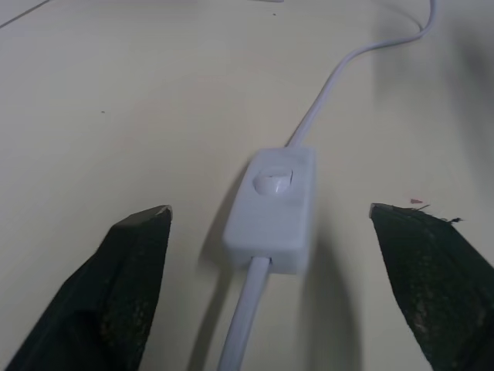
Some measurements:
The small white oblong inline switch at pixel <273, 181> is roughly 13 mm across.
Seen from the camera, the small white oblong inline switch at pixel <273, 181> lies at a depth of 106 mm.
